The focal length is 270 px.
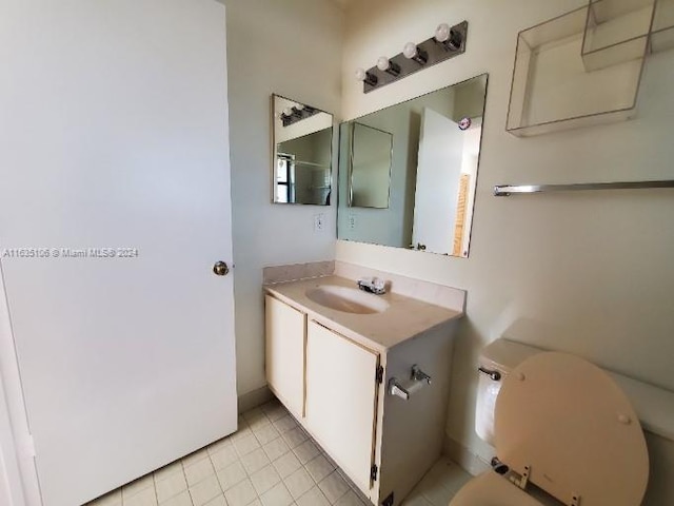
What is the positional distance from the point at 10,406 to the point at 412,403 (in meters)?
1.52

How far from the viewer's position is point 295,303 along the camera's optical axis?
1.37 metres

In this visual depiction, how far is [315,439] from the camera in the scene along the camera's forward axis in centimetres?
134

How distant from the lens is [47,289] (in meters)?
0.99

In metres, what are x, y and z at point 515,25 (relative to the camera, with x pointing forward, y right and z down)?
(1.06, 0.71, -0.90)

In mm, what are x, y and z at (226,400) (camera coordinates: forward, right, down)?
(1455, -601, 803)

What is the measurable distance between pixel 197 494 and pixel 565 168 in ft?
6.68

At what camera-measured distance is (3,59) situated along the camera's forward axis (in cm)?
85

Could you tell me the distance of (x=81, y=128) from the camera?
98 cm

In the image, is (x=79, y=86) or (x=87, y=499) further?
(x=87, y=499)

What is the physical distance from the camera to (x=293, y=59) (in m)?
1.59

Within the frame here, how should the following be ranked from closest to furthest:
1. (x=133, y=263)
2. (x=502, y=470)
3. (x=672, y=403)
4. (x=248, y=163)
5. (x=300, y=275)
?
(x=672, y=403), (x=502, y=470), (x=133, y=263), (x=248, y=163), (x=300, y=275)

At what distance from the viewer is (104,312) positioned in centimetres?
109

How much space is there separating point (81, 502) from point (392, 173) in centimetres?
217

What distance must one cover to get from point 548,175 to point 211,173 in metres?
1.43

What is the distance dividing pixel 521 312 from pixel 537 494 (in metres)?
0.61

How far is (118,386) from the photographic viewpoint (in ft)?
3.76

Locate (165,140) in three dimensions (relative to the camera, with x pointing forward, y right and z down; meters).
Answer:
(1.14, -0.73, -0.48)

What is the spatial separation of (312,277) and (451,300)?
3.01 ft

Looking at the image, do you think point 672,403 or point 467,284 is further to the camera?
point 467,284

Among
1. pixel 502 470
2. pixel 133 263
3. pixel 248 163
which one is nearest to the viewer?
pixel 502 470

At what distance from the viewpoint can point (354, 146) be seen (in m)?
1.82

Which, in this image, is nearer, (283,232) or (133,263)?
(133,263)
